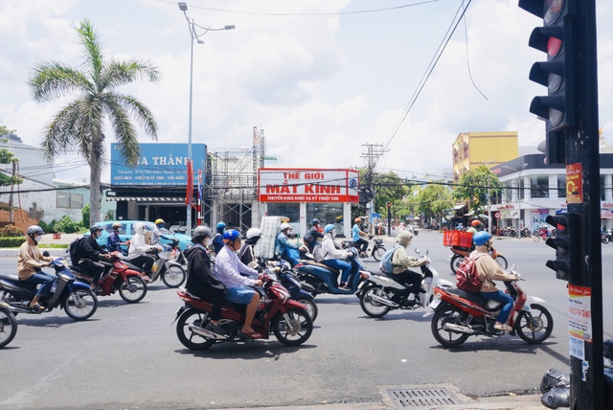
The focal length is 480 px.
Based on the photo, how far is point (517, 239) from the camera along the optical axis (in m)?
39.9

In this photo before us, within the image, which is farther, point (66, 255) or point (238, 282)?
point (66, 255)

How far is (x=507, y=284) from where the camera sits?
259 inches

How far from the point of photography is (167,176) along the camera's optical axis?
35375mm

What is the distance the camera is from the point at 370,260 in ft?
62.5

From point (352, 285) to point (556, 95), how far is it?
634cm

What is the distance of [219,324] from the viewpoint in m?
6.36

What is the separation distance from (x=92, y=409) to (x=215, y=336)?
1.97 metres

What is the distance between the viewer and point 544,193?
45.2 m

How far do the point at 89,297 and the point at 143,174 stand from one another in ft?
91.9

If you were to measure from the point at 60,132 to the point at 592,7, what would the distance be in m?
21.7

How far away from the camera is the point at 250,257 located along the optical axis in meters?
9.52

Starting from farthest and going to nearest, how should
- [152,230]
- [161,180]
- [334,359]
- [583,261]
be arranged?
[161,180]
[152,230]
[334,359]
[583,261]

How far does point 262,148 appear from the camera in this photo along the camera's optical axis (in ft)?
139

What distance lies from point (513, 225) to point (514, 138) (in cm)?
2375

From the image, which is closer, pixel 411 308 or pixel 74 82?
pixel 411 308

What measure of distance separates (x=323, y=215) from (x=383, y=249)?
17.2m

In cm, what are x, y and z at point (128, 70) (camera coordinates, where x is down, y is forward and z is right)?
(-611, 2180, -807)

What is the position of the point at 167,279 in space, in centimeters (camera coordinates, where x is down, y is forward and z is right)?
(190, 1230, -357)

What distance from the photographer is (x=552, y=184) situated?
1748 inches

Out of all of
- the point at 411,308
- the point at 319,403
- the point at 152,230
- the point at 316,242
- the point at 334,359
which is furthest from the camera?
the point at 152,230

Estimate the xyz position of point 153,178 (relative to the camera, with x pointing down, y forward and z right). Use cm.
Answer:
(-195, 3547, -1129)

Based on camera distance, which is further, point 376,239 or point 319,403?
point 376,239
